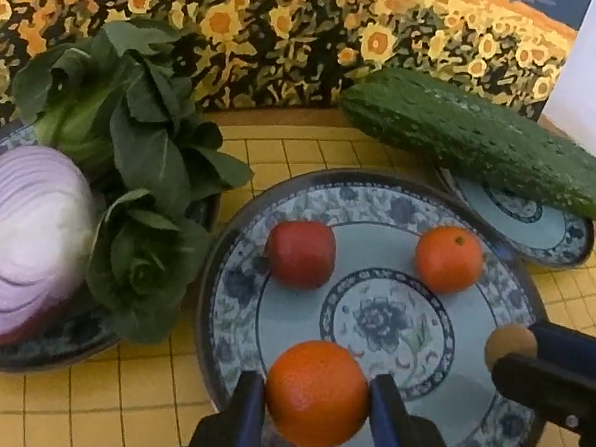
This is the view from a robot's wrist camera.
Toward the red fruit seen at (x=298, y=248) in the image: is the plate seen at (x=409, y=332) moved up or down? up
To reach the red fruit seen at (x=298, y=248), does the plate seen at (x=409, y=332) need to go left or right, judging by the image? left
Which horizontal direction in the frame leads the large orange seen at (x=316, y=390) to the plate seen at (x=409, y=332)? right
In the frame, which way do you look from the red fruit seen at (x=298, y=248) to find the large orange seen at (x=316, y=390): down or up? down
